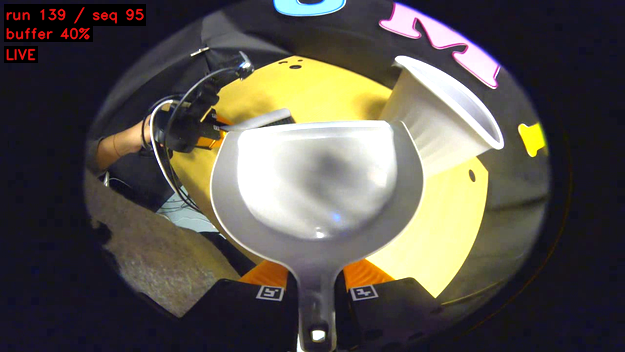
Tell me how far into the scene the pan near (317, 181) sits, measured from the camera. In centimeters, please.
~15.8 centimetres
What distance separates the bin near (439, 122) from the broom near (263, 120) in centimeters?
~35.3 centimetres
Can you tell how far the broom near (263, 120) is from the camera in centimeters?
~33.4 centimetres
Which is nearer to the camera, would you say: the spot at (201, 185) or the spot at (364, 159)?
the spot at (364, 159)
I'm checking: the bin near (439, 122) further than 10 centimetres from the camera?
yes
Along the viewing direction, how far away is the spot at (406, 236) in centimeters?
~30.8 centimetres
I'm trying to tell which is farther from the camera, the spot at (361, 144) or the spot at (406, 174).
the spot at (361, 144)
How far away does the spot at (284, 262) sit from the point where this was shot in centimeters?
~9.9 centimetres
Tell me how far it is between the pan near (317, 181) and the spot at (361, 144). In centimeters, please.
~6.5 centimetres
